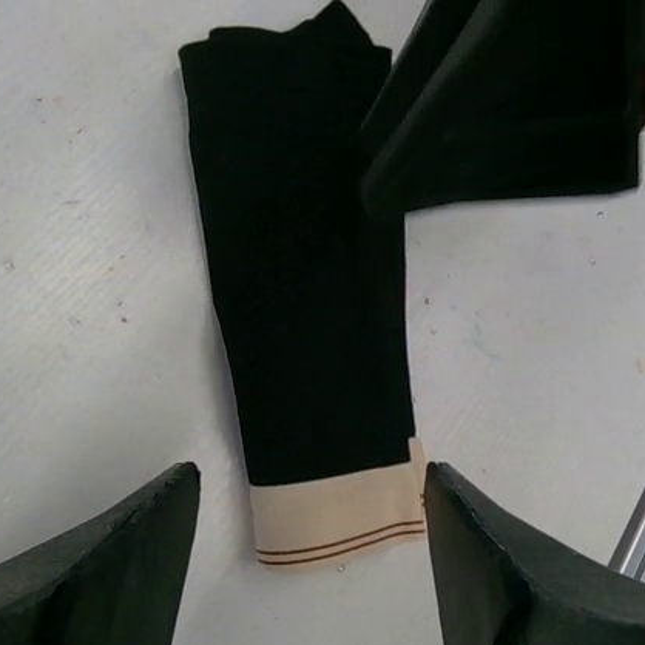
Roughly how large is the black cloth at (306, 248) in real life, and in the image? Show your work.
Actual size ≈ 19.5 cm
Opposite edges: (282, 32), (333, 475)
Apparent size = √((333 - 282)² + (475 - 32)²) = 446 px
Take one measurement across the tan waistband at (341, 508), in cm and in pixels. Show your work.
Actual size ≈ 3.5 cm
Opposite edges: (332, 477), (355, 555)
Apparent size = √((355 - 332)² + (555 - 477)²) = 81 px
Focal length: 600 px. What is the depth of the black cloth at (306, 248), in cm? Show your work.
Depth = focal length × actual size / apparent size = 600 × 19.5 / 446 = 26.2 cm
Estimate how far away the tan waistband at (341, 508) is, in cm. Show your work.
Depth = focal length × actual size / apparent size = 600 × 3.5 / 81 = 25.9 cm
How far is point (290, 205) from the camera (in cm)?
25.7
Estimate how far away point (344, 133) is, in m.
0.268
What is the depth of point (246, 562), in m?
0.254
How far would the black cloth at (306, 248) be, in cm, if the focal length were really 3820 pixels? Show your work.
Depth = focal length × actual size / apparent size = 3820 × 19.5 / 446 = 167.0 cm
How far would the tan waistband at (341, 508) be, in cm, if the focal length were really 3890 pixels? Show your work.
Depth = focal length × actual size / apparent size = 3890 × 3.5 / 81 = 168.1 cm
